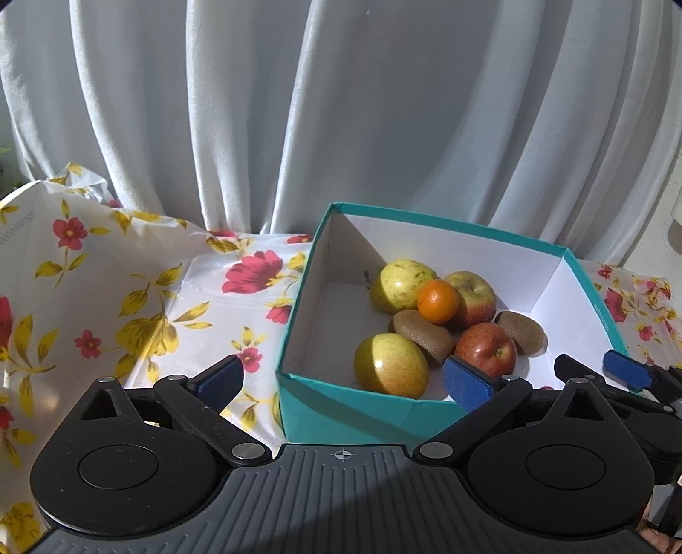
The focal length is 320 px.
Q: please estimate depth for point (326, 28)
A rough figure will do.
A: 244 mm.
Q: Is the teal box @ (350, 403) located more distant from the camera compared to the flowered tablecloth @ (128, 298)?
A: No.
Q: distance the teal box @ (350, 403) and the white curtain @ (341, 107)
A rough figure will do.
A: 309 mm.
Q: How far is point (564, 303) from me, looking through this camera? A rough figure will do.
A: 301 mm.
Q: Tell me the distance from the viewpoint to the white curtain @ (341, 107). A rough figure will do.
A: 325 mm.
